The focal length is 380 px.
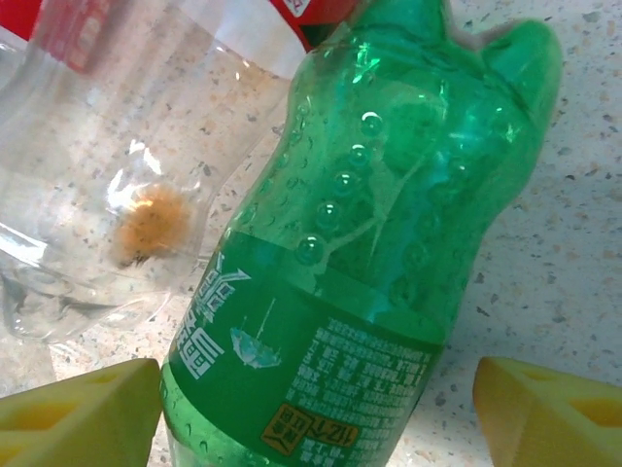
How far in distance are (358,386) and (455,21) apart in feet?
0.401

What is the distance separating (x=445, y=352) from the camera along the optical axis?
0.387 ft

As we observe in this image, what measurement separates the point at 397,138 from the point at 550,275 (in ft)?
0.241

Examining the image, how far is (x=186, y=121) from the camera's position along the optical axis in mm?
153

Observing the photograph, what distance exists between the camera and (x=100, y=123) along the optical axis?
165mm

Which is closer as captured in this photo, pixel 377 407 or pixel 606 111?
pixel 377 407

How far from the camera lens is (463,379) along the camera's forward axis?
11.6cm

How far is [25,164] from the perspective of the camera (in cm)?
17.2

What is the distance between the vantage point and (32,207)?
169 mm

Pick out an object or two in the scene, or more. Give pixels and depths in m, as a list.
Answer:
- green bottle (389, 215): 0.074 m

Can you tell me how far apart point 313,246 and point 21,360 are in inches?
6.46

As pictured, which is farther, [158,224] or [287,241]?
[158,224]

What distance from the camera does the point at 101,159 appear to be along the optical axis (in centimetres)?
16.3

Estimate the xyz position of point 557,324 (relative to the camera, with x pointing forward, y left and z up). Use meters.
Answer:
(0.110, -0.072, -0.025)

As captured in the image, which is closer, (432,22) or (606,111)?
(432,22)

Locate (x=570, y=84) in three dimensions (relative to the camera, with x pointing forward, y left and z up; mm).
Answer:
(116, -80, 47)

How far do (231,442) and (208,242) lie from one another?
85mm

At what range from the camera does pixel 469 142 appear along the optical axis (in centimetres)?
7.6
